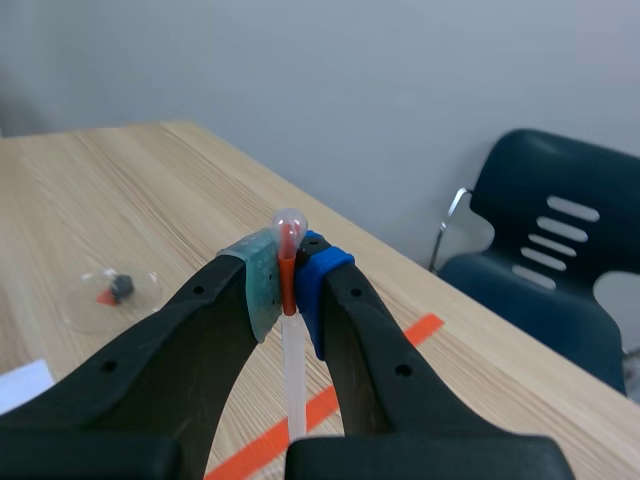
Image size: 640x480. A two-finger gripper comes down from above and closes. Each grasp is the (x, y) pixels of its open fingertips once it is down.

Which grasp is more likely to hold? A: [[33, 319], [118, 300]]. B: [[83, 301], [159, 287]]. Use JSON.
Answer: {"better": "B", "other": "finger_hits_object"}

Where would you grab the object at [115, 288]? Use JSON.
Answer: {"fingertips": [[106, 287], [138, 301]]}

